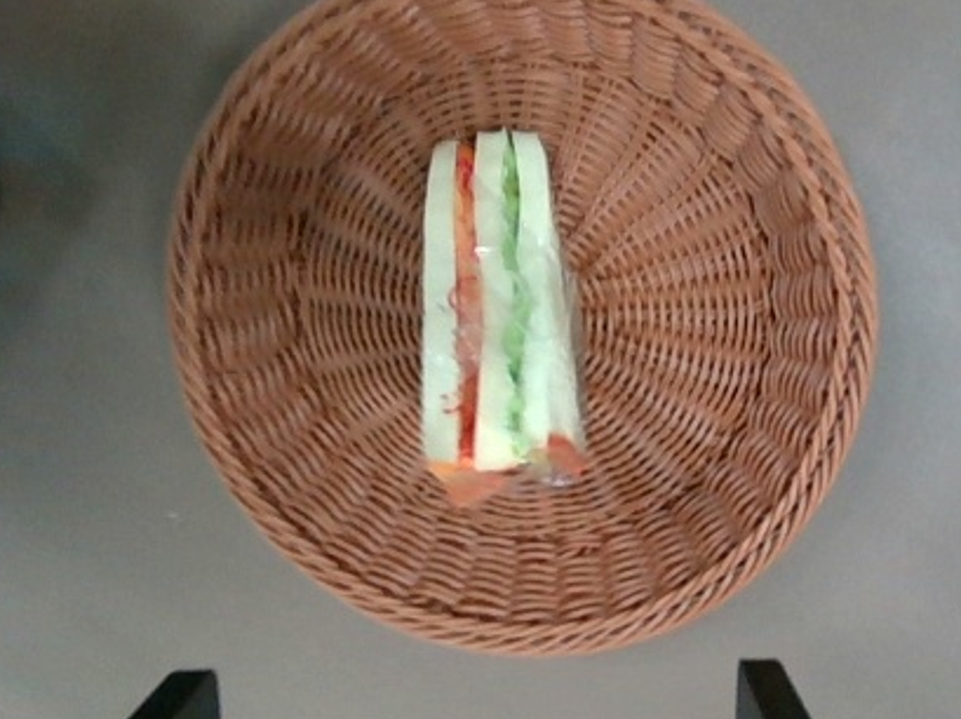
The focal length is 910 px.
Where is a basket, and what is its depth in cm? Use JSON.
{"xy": [750, 332], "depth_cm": 40.3}
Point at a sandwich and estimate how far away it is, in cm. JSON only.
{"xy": [499, 308], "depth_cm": 32.8}
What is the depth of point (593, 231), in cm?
39.5
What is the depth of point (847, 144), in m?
0.393
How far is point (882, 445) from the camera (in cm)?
42.3
